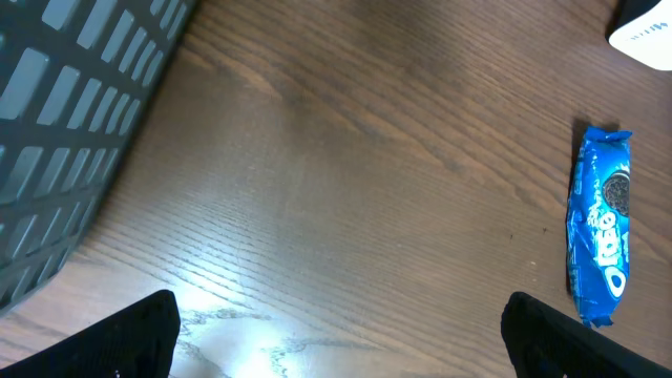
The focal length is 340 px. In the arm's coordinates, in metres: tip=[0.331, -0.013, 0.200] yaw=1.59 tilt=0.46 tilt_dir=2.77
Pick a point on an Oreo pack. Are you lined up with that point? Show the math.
Oreo pack: at (599, 206)
Spot straight below the gripper: (291, 220)
Error right in the picture ≈ 0.298 m
Error up in the picture ≈ 0.014 m
Picture right, in the arm's axes = (cos(yaw), sin(yaw)) = (cos(1.59), sin(1.59)) = (-0.019, 1.000)
Picture up, in the arm's axes = (-sin(yaw), cos(yaw)) = (-1.000, -0.019)
Move = error right × picture right + error up × picture up = 0.298 × (-0.019, 1.000) + 0.014 × (-1.000, -0.019) = (-0.020, 0.298) m
Goal = tip + move = (0.331, -0.013) + (-0.020, 0.298) = (0.311, 0.285) m
Length of the move = √((-0.020)² + 0.298²) = 0.299 m
Lined up (within 0.02 m)? 0.299 ≥ 0.02, so no
